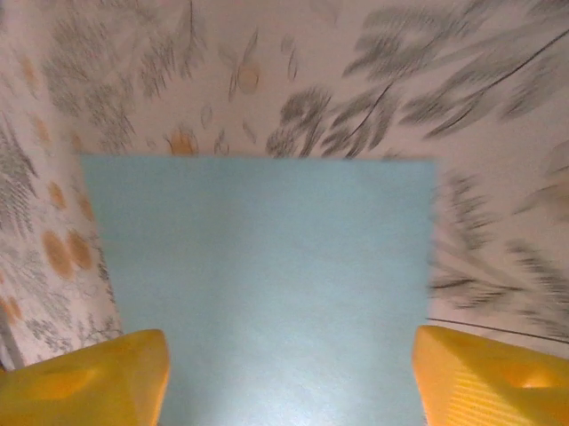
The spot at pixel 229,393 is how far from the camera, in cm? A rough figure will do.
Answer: about 19 cm
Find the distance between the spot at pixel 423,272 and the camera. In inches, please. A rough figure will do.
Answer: about 4 in
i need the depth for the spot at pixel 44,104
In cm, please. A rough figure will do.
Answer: about 21 cm
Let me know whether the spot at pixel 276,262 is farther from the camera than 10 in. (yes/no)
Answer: no
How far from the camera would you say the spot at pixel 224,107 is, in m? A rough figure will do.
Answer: about 0.13 m
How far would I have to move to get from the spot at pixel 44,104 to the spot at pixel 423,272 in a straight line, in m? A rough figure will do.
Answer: about 0.23 m
